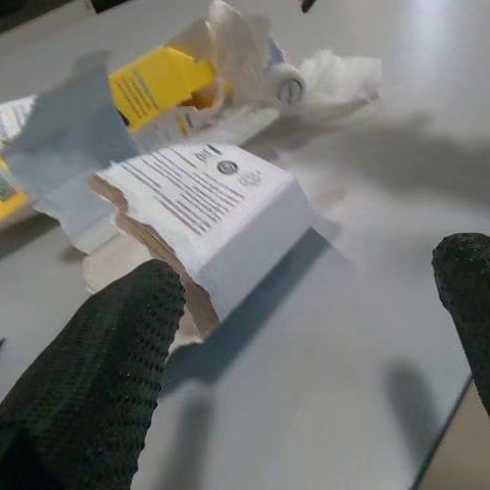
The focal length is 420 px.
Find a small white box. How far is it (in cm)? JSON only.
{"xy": [206, 210], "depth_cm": 17.8}
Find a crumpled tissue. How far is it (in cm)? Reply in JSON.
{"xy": [340, 74], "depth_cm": 30.8}
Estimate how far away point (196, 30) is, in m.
0.267
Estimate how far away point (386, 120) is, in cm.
29.1
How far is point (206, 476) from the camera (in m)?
0.152
